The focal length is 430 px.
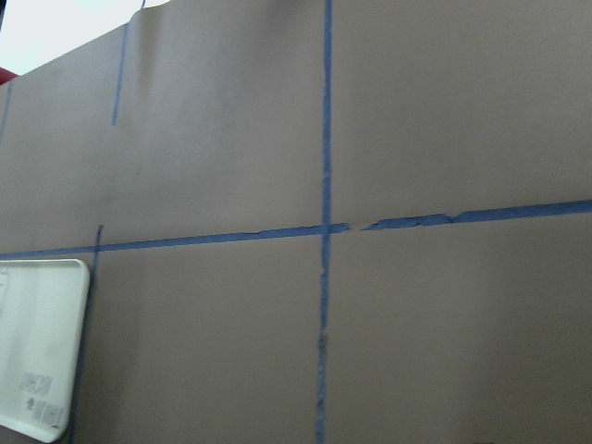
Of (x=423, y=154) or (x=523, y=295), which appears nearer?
(x=523, y=295)

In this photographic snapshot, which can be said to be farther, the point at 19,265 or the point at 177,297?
the point at 19,265

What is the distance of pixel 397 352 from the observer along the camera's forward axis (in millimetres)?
396

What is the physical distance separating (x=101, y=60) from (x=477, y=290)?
735 millimetres

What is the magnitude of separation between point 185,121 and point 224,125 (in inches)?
3.08

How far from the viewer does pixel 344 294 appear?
1.425 ft

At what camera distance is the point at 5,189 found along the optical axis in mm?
866

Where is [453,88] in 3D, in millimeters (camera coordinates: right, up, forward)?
(153, 129, 417)

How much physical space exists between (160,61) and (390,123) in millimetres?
416

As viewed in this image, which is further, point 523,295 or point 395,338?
point 395,338

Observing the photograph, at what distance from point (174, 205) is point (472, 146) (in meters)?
0.39

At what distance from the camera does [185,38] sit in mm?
653

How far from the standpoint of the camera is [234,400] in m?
0.48

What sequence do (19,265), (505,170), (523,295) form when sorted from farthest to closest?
1. (19,265)
2. (505,170)
3. (523,295)

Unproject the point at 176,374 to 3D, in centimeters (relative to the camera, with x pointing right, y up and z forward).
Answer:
(-15.0, -19.1, 53.1)

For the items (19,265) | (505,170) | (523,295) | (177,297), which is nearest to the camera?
(523,295)

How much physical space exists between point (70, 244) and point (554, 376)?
69.0 centimetres

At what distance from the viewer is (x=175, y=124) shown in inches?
24.60

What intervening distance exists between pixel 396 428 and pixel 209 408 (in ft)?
0.73

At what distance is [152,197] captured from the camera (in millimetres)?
620

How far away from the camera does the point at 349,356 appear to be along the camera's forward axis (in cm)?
41.9

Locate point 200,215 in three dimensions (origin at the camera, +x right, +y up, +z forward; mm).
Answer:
(-127, 6, 563)

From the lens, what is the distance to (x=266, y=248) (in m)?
0.50
